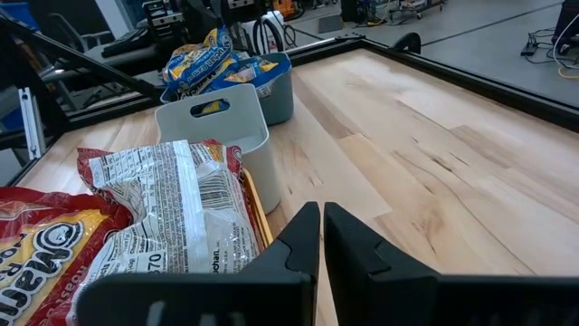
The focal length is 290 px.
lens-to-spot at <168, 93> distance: 43.1 cm.
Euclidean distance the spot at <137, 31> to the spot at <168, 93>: 80.4 cm.
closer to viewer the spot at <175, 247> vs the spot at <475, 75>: The spot at <175, 247>.
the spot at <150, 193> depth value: 15.6 cm.
